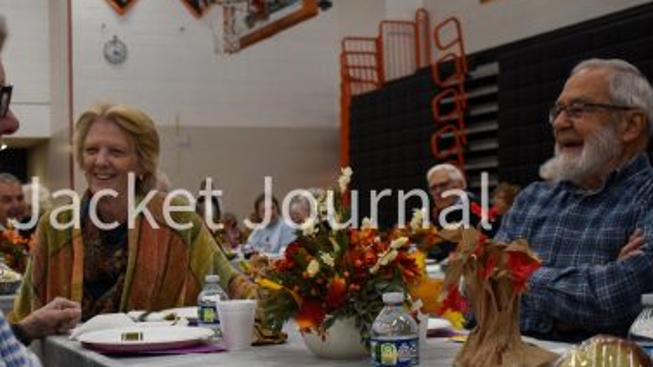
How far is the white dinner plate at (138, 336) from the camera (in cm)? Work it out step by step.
Edges: (79, 342), (214, 334)
Physical size ≈ 30.1 cm
Size in pixels = √((214 − 79)² + (342 − 334)²) = 135 px
Focal length ≈ 920 px
Depth = focal length × physical size ÷ size in pixels = 920 × 30.1 ÷ 135 = 205.1 cm
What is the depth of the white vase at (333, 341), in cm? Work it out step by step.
Edges: (302, 338), (363, 338)
Physical size ≈ 12.3 cm
Size in pixels = 363 − 302 = 61 px
Depth = focal length × physical size ÷ size in pixels = 920 × 12.3 ÷ 61 = 185.5 cm
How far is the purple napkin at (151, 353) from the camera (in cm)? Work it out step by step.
Edges: (89, 350), (221, 347)
Physical size ≈ 29.0 cm
Size in pixels = √((221 − 89)² + (350 − 347)²) = 132 px
Depth = focal length × physical size ÷ size in pixels = 920 × 29.0 ÷ 132 = 202.1 cm
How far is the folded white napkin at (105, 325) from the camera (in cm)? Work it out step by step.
Edges: (70, 335), (134, 318)
Physical size ≈ 17.1 cm
Size in pixels = √((134 − 70)² + (335 − 318)²) = 66 px
Depth = focal length × physical size ÷ size in pixels = 920 × 17.1 ÷ 66 = 238.4 cm
